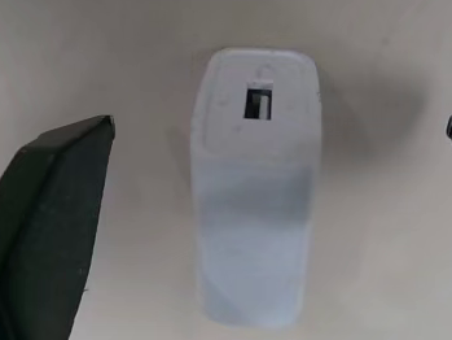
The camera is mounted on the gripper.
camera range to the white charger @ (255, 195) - 89 mm
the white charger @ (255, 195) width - 22 mm
